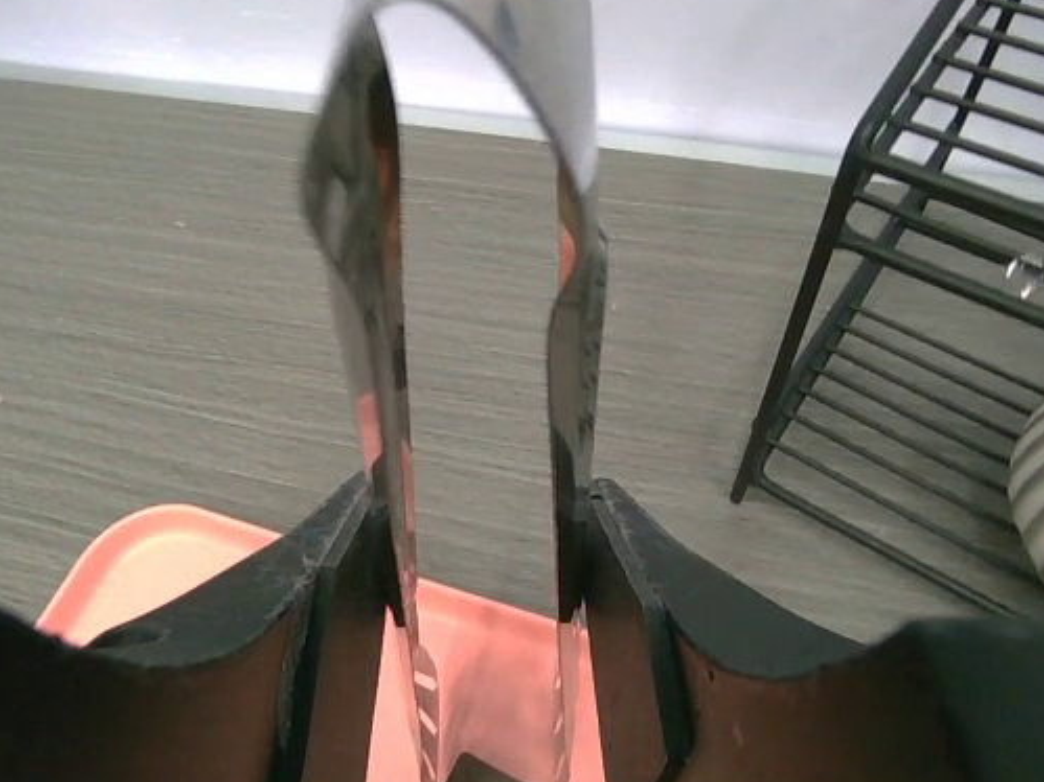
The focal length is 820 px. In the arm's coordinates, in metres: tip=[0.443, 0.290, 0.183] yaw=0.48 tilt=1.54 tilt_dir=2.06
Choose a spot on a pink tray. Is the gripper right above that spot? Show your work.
Pink tray: at (170, 548)
Where the gripper would land: (534, 745)
Gap right in the picture ≈ -0.141 m
Gap up in the picture ≈ 0.075 m
Picture right, in the arm's axes = (cos(yaw), sin(yaw)) = (cos(0.48), sin(0.48)) = (0.887, 0.462)
Picture up, in the arm's axes = (-sin(yaw), cos(yaw)) = (-0.462, 0.887)
Move = gap right · picture right + gap up · picture up = -0.141 · (0.887, 0.462) + 0.075 · (-0.462, 0.887) = (-0.160, 0.001) m
New position = tip + move = (0.443, 0.290) + (-0.160, 0.001) = (0.283, 0.291) m
Distance to move = √((-0.160)² + 0.001²) = 0.160 m
Lined up (within 0.02 m)? 0.160 ≥ 0.02, so no
